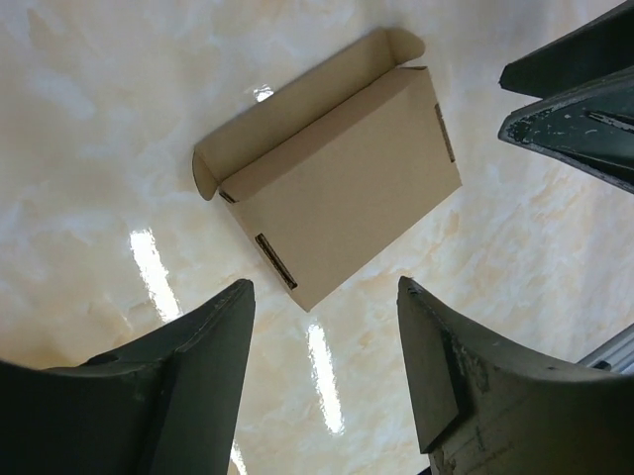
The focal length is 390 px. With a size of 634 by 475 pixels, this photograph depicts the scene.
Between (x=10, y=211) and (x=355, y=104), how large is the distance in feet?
0.568

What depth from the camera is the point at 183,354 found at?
7.8 centimetres

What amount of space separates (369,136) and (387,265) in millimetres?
109

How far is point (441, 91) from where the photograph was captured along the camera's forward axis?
0.254 m

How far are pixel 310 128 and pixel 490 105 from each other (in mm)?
149

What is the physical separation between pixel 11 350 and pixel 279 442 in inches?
7.45

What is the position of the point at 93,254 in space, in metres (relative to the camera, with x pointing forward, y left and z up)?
(0.188, 0.112, -0.008)

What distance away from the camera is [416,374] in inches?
4.57

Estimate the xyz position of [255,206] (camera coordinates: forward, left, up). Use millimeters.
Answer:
(190, 33, 16)

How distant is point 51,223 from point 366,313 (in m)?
0.204

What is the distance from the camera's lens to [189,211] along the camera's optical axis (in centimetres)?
20.3

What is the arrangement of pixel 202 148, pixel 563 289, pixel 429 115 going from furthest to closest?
pixel 563 289 → pixel 429 115 → pixel 202 148

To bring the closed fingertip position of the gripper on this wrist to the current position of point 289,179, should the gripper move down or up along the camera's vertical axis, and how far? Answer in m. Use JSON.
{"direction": "up", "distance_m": 0.048}

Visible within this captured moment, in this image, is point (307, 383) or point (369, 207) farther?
point (307, 383)

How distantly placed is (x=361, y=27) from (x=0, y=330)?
9.39 inches

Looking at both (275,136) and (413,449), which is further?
(413,449)

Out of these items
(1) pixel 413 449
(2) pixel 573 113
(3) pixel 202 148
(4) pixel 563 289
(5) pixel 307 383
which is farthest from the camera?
(4) pixel 563 289

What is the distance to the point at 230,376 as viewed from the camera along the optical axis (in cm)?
11.2

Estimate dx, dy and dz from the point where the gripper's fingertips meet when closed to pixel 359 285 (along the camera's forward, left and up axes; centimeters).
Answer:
(12.7, -2.5, -1.5)

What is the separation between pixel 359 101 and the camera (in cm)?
21.5

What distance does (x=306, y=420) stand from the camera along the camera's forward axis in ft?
0.978

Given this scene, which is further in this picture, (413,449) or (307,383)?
(413,449)

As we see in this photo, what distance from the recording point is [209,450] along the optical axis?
0.094 m

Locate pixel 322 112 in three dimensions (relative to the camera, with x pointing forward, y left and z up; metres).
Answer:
(0.219, 0.000, 0.071)

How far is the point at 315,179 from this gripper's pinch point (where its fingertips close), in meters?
0.071

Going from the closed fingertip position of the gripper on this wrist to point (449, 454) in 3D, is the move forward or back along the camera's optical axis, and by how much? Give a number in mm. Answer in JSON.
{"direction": "back", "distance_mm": 63}

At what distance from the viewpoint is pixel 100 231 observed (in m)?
0.186
